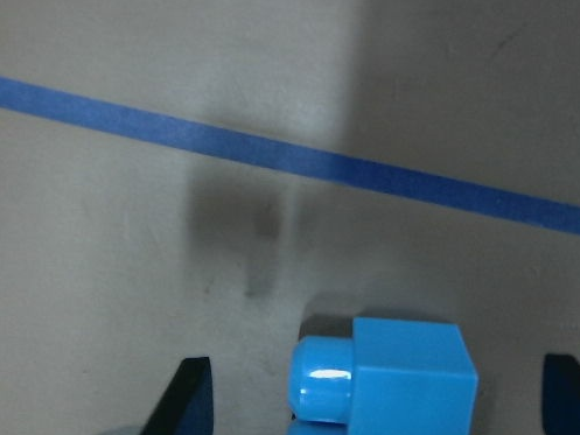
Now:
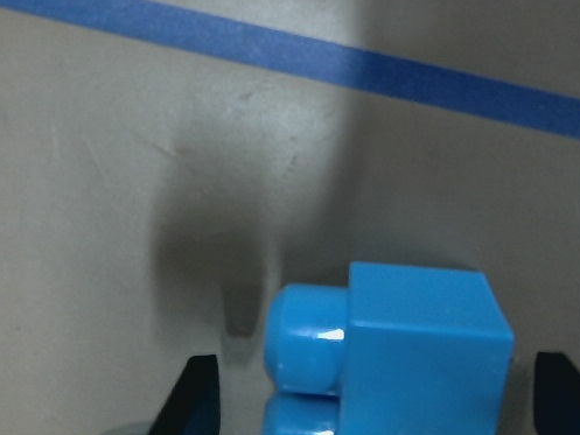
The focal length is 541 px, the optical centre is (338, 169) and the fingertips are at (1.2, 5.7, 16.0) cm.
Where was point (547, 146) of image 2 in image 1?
[504, 229]
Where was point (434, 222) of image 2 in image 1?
[419, 286]
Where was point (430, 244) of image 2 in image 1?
[415, 303]
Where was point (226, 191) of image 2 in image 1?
[257, 263]
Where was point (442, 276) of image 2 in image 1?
[425, 330]
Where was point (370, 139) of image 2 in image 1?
[369, 224]
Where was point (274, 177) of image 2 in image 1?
[295, 253]
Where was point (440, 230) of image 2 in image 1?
[423, 293]
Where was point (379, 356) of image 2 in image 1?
[376, 392]
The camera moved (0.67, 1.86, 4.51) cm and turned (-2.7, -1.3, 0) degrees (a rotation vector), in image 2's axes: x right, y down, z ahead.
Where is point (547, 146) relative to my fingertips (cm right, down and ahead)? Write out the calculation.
Same point in image 1: (504, 229)
Lens distortion: small
With the camera's turn undone = (504, 229) rotated by (2.7, 1.3, 0) degrees = (517, 204)
Disparity in y = 204 - 146 = 58 px
Pixels from centre = 204 - 169 = 35 px
Depth = (focal length * move down - pixels from centre * move ahead) / disparity = (541 * 1.86 - 35 * 4.51) / 58 = (1006.26 - 157.85) / 58 = 848.41 / 58 = 14.6 cm
Right of the camera = (x - centre x) * depth / focal length = (547 - 338) * 14.6 / 541 = 5.6 cm
Down from the camera = (y - centre y) * depth / focal length = (146 - 169) * 14.6 / 541 = -0.6 cm
Offset = (right, down, depth) - fingertips = (5.6, -0.6, 14.6) - (1.2, 5.7, 16.0) = (4.4, -6.3, -1.4) cm
Between the fingers? no
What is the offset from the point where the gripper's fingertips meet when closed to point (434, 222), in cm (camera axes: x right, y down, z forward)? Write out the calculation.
Same point in image 1: (419, 286)
Lens distortion: small
With the camera's turn undone = (419, 286) rotated by (2.7, 1.3, 0) degrees = (431, 260)
Disparity in y = 260 - 222 = 38 px
Pixels from centre = 260 - 169 = 91 px
Depth = (focal length * move down - pixels from centre * move ahead) / disparity = (541 * 1.86 - 91 * 4.51) / 38 = (1006.26 - 410.41) / 38 = 595.85 / 38 = 15.7 cm
Right of the camera = (x - centre x) * depth / focal length = (434 - 338) * 15.7 / 541 = 2.8 cm
Down from the camera = (y - centre y) * depth / focal length = (222 - 169) * 15.7 / 541 = 1.5 cm
Offset = (right, down, depth) - fingertips = (2.8, 1.5, 15.7) - (1.2, 5.7, 16.0) = (1.6, -4.2, -0.3) cm
Between the fingers? no
